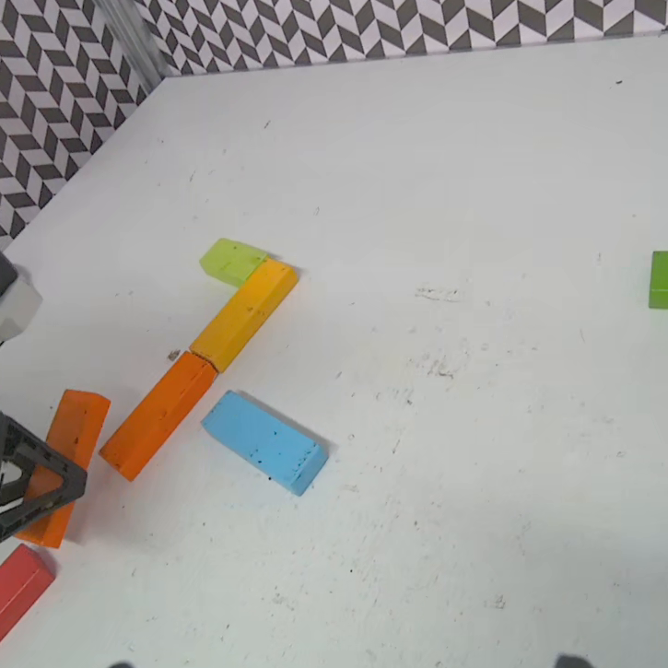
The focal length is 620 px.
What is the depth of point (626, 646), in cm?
25.1
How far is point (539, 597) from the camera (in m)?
0.273
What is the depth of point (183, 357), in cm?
43.7
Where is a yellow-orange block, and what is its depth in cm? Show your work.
Location: (245, 312)
Edge pixels: (206, 360), (285, 264)
Size in the image = √((285 − 206)² + (360 − 264)²) = 124 px
Actual size ≈ 9.0 cm
Distance = focal length × actual size / size in the image = 620 × 9.0 / 124 = 45.0 cm
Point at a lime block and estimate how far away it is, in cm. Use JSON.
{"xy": [231, 260], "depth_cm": 49.0}
